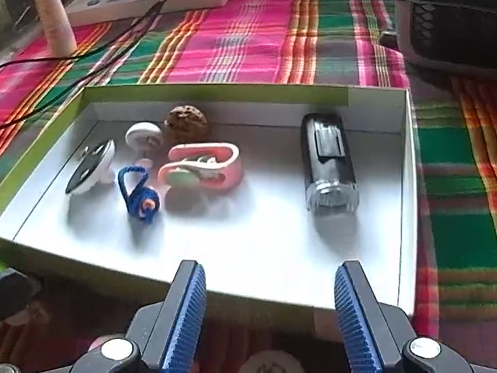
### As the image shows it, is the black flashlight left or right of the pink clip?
Right.

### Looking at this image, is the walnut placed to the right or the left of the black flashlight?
Left.

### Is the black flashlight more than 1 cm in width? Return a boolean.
True

